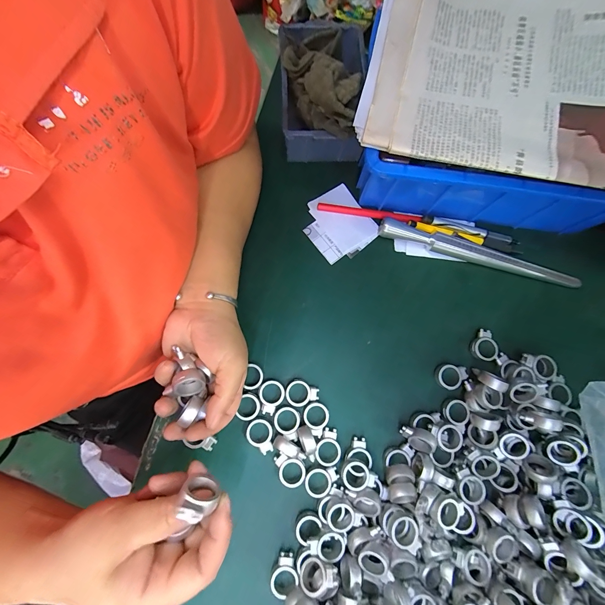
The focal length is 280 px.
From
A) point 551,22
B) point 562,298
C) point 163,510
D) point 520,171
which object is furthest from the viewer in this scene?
point 562,298

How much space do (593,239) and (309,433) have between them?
41.3 centimetres

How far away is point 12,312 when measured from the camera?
168mm

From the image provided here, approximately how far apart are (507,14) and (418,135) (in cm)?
16.3

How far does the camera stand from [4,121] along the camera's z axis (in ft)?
0.369

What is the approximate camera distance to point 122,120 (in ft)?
0.484

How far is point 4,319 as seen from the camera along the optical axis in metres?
0.166

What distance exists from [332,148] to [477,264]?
214 mm

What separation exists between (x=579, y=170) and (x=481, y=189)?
68 mm

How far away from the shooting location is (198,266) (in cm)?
25.3

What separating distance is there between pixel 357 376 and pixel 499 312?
0.591ft

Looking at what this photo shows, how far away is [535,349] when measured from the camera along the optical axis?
31.1cm

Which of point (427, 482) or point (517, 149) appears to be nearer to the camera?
point (517, 149)

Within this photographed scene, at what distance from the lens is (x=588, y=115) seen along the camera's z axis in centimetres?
24.2

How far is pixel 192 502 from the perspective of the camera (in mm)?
177

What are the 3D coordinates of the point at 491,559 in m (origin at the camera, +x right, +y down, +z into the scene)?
(0.170, 0.231, 0.253)

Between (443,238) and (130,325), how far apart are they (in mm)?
323

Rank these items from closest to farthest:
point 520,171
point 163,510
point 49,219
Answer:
point 49,219
point 163,510
point 520,171

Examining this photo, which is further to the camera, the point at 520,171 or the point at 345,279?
the point at 345,279

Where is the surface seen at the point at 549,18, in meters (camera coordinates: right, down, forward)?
(0.228, -0.262, 0.260)

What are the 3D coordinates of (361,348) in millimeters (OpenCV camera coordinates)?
(66, 52, 316)

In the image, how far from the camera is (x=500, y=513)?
0.262 m

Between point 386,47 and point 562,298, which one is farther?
point 562,298
